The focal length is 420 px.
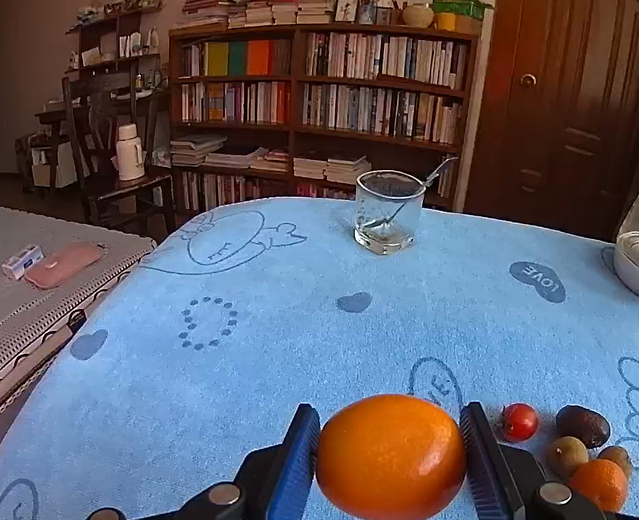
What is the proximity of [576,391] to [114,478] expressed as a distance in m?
0.340

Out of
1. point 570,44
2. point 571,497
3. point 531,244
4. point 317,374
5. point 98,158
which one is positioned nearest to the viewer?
point 571,497

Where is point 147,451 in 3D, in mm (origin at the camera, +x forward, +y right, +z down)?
(231, -114, 116)

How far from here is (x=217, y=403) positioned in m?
0.269

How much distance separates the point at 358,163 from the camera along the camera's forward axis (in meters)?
2.018

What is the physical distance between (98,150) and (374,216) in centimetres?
199.8

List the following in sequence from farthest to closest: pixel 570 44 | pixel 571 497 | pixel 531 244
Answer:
1. pixel 570 44
2. pixel 531 244
3. pixel 571 497

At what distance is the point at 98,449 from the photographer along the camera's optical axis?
226mm

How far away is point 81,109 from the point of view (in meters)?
2.008

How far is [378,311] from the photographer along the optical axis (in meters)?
0.361

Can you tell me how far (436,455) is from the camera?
0.298 ft

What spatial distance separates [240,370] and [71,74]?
131.32 inches

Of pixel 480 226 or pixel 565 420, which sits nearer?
pixel 565 420

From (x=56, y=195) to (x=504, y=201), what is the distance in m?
3.115

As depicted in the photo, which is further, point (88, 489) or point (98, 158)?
point (98, 158)

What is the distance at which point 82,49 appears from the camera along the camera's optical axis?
2.470 meters

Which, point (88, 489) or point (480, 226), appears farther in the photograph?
point (480, 226)

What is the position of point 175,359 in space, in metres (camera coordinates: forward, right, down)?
(0.301, -0.112, 0.072)

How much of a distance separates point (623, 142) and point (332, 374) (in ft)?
6.622

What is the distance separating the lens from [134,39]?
2.258 metres

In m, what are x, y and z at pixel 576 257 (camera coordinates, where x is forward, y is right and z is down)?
(0.466, 0.327, -0.010)

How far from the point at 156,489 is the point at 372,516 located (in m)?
0.175

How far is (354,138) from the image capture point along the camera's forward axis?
202.5cm
